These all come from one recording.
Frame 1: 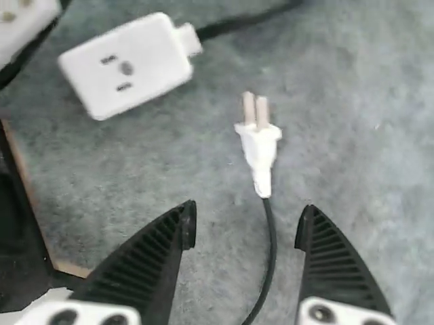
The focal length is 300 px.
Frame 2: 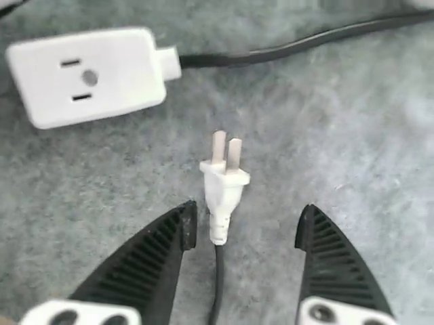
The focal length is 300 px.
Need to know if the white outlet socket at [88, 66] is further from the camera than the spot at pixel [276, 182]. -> no
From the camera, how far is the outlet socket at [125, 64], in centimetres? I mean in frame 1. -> 12.6
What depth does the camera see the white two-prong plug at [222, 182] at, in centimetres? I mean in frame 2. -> 13.2
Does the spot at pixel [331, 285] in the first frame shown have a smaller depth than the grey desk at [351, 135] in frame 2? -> yes
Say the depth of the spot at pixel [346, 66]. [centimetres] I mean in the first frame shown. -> 15.0
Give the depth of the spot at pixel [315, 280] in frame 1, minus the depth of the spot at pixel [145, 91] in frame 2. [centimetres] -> -2.5
